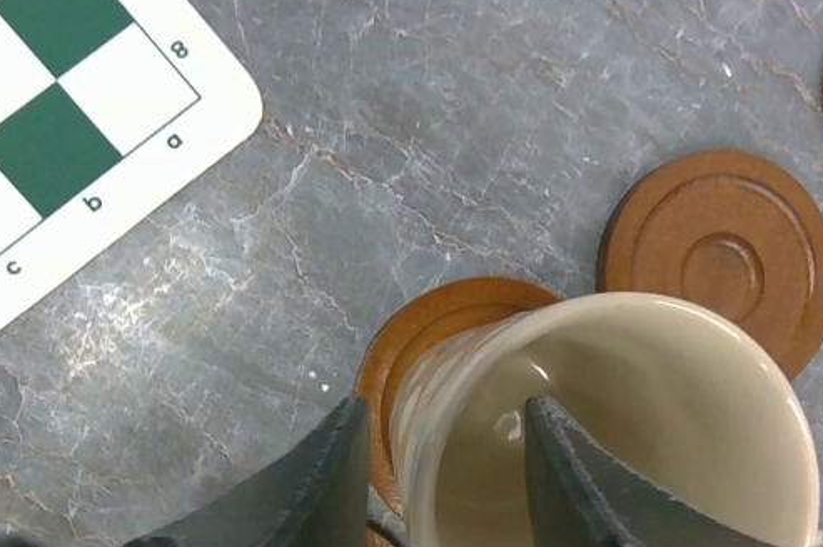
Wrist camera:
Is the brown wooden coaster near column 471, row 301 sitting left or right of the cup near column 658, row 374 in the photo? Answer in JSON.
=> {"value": "left"}
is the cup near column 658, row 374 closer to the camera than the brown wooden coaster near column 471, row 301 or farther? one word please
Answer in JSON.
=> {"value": "closer"}
